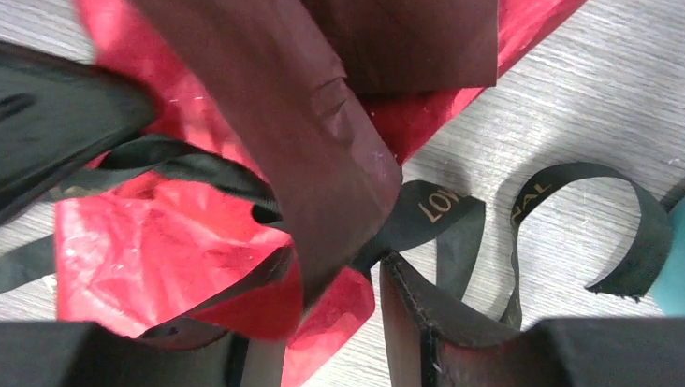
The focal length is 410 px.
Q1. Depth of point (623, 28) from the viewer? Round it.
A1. Approximately 7 inches.

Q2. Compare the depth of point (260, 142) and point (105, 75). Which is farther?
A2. Point (105, 75), by depth.

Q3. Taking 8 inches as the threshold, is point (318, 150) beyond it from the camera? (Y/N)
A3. N

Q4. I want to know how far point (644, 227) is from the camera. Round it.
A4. About 8 inches.

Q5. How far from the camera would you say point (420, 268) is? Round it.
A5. 9 inches or so.

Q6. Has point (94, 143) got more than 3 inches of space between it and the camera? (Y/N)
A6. Y

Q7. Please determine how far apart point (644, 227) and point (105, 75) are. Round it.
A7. My estimate is 10 inches.

